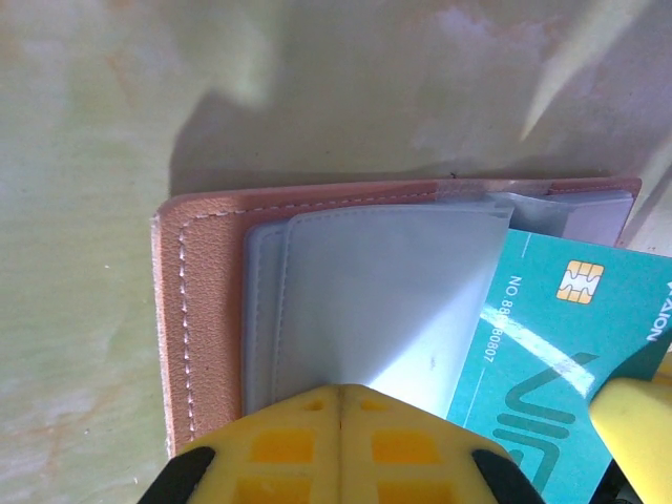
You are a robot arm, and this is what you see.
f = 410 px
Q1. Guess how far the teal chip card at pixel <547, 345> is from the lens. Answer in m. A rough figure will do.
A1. 0.11 metres

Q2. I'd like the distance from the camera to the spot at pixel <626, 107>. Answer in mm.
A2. 129 millimetres

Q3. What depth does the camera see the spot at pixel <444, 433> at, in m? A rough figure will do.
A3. 0.07 metres

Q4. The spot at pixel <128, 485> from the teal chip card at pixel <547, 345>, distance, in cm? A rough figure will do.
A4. 10 centimetres

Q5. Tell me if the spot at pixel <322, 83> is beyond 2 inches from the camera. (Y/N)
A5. Y

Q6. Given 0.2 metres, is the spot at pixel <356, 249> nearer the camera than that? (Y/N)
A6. Y

